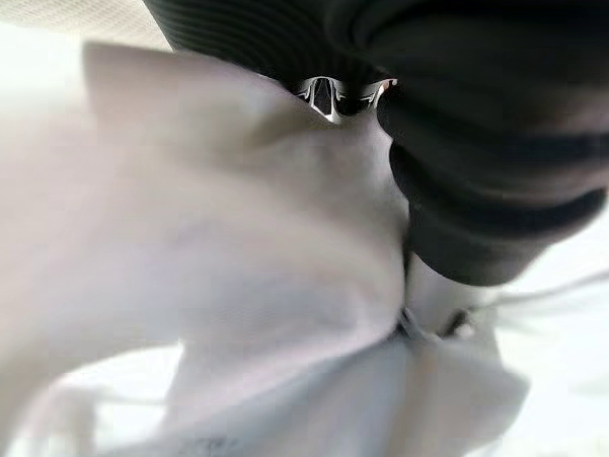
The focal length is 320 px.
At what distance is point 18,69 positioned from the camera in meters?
0.083

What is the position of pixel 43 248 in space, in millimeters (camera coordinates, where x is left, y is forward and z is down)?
(66, 82, 5)

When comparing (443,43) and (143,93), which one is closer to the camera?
(443,43)

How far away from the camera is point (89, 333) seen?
81 millimetres

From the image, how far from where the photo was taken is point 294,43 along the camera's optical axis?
0.244ft

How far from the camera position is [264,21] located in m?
0.071

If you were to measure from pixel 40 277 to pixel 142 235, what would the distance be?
2.7 centimetres

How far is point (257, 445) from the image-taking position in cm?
7.6

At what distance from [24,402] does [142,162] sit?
6.4 cm

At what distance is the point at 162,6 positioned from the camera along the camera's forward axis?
0.076m

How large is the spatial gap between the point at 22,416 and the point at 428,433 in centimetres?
9.8

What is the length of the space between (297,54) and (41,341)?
0.309 feet

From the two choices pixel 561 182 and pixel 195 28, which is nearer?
pixel 561 182

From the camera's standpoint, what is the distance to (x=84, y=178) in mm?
83

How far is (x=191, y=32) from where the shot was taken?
3.11 inches

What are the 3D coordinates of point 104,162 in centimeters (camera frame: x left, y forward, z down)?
(5.0, 8.3, -1.7)

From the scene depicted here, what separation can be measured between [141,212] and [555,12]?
8.8 cm

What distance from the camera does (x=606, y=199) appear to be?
63 millimetres

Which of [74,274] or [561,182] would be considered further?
[74,274]

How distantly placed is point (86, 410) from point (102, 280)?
32 millimetres

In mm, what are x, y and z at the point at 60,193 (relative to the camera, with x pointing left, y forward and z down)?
(61, 83, -9)
